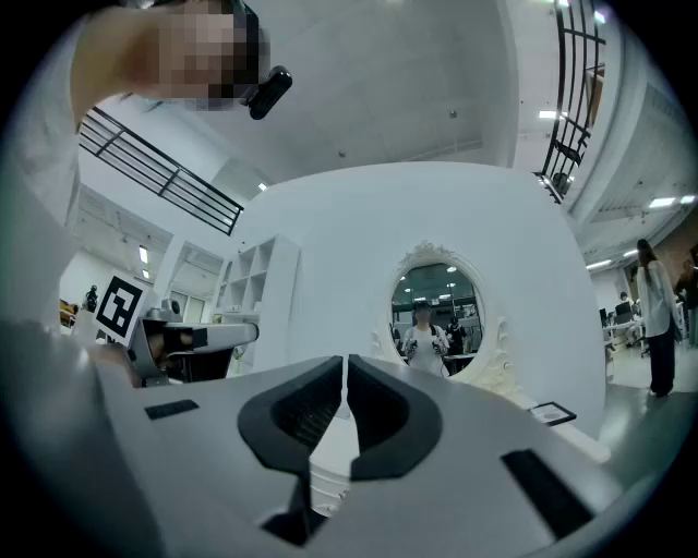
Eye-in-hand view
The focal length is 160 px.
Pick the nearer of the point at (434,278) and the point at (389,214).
The point at (434,278)

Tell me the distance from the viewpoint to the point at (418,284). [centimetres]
83.9 centimetres

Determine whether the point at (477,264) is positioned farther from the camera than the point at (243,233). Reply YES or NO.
NO

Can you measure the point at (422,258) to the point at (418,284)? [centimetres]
14.0 centimetres

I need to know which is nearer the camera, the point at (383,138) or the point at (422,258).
The point at (422,258)

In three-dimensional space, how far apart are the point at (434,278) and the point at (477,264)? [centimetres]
22.2 centimetres

